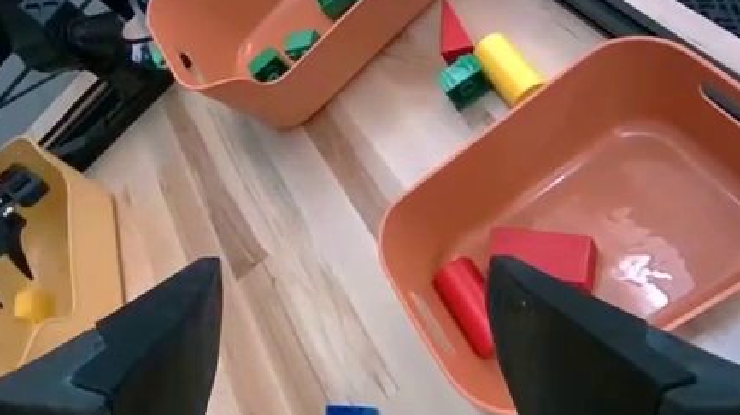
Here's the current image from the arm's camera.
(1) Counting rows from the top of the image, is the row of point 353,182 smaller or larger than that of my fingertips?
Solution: smaller
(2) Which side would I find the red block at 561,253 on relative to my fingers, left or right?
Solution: right
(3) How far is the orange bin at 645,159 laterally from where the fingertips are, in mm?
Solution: 212mm to the right
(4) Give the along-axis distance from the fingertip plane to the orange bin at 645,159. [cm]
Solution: 24.1cm
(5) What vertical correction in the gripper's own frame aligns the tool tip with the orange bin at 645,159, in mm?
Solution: 50mm down
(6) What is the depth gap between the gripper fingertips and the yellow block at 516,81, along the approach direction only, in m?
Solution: 0.304m
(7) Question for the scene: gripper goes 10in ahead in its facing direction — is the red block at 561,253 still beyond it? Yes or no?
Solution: no
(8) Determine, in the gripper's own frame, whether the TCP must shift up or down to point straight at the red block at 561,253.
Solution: down
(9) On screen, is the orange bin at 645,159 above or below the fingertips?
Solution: above
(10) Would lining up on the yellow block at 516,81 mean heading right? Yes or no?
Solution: yes
